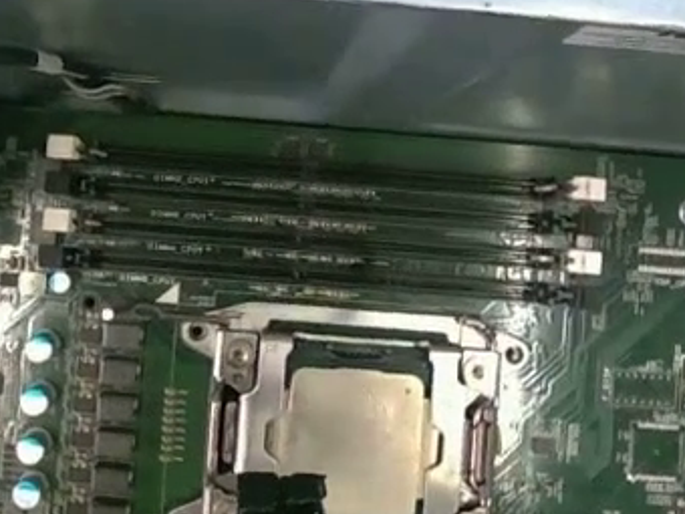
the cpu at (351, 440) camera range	23.3 cm
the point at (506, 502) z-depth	25.0 cm
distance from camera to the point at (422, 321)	24.2 cm
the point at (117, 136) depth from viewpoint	22.7 cm
